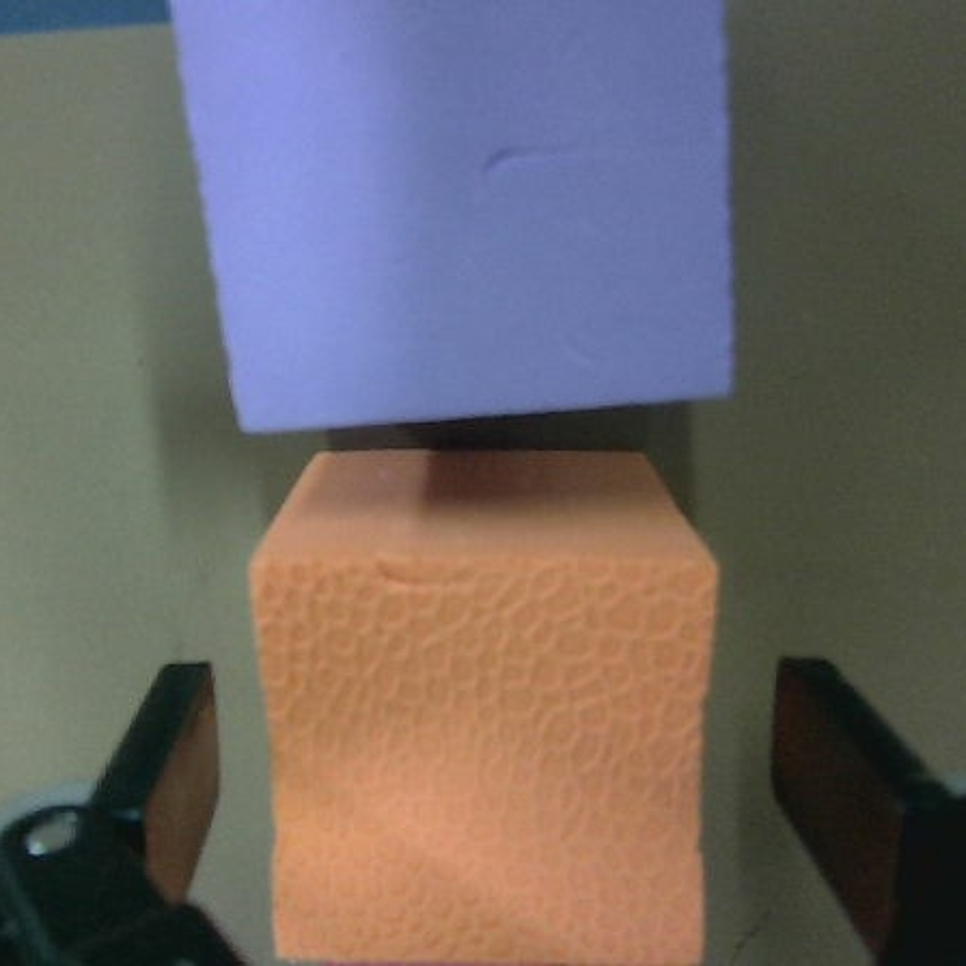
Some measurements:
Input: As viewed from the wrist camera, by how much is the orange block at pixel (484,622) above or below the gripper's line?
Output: Up by 0.021 m.
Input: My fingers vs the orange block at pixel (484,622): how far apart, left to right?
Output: Left by 0.003 m.
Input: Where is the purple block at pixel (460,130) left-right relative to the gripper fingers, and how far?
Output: Left by 0.007 m.
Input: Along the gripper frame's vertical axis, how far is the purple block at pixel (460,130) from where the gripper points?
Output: Up by 0.082 m.
